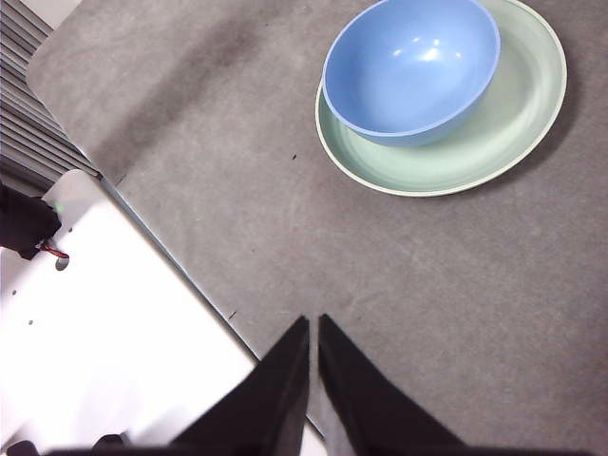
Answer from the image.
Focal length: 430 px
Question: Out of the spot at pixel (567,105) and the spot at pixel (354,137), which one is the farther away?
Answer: spot at pixel (354,137)

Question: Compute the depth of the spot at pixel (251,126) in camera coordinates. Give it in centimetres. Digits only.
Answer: 44.3

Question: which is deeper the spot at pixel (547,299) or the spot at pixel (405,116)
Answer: spot at pixel (405,116)

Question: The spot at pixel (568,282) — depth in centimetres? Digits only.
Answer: 29.2

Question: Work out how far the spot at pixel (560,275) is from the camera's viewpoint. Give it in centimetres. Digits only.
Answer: 29.5

